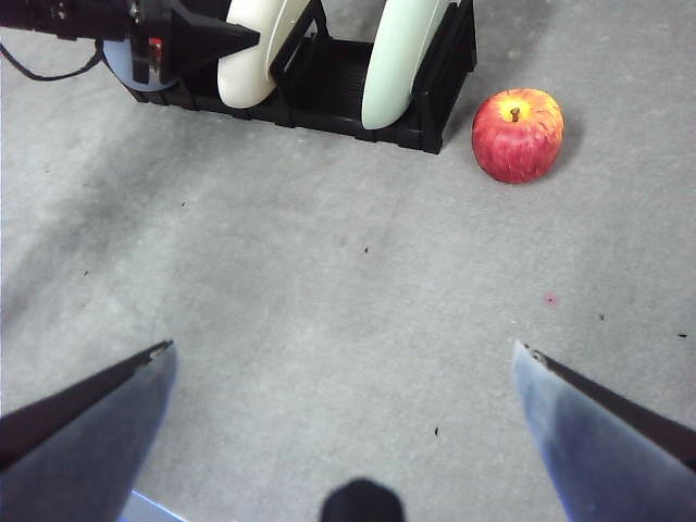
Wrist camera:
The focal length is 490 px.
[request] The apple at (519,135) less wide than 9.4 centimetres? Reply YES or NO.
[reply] YES
